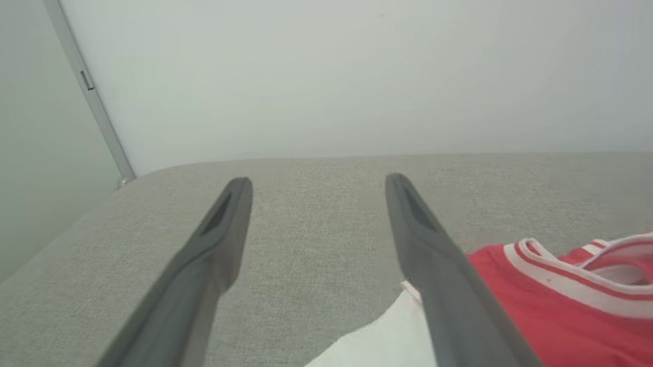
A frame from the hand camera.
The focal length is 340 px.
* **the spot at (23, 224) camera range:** 0.53 metres
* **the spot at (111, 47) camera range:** 0.60 metres
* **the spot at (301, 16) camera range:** 0.52 metres
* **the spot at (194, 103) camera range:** 0.63 metres
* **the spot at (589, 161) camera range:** 0.37 metres
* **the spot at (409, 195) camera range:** 0.10 metres
